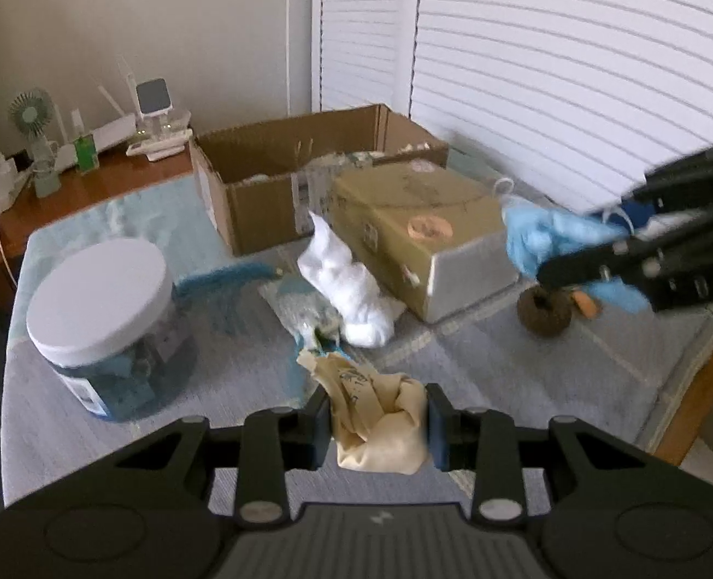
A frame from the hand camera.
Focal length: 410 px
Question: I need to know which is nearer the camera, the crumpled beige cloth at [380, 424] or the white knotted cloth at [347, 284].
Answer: the crumpled beige cloth

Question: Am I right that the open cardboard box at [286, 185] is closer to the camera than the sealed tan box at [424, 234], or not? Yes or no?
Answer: no

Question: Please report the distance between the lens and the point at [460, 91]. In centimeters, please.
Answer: approximately 51.8 centimeters

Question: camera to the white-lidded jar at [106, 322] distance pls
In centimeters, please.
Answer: approximately 18.2 centimeters

